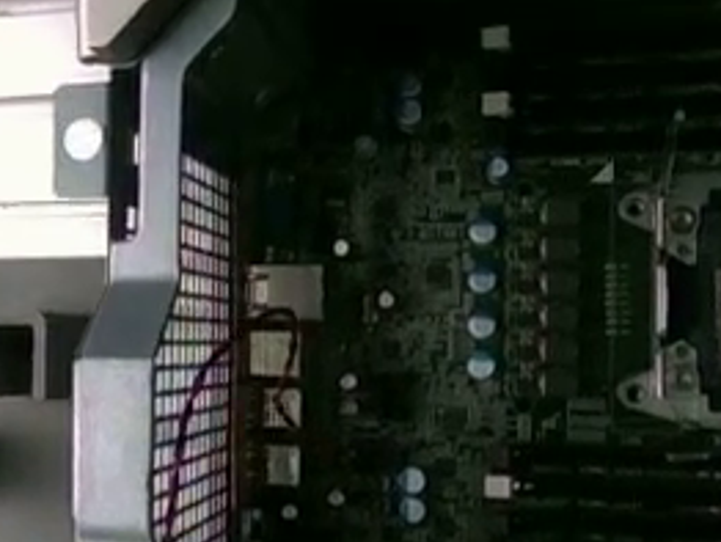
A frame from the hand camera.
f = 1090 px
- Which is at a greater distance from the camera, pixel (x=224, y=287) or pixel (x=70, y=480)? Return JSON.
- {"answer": "pixel (x=70, y=480)"}
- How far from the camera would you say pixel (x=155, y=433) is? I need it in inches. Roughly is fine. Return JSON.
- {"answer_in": 8}
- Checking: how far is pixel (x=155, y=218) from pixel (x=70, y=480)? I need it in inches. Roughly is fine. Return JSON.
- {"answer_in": 7}
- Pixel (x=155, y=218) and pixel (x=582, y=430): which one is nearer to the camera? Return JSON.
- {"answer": "pixel (x=155, y=218)"}
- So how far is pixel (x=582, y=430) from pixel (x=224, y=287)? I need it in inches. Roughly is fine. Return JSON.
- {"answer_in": 5}
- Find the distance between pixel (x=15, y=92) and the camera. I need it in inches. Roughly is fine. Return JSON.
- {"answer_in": 15}
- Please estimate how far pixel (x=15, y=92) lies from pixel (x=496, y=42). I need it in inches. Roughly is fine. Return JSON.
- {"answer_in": 7}
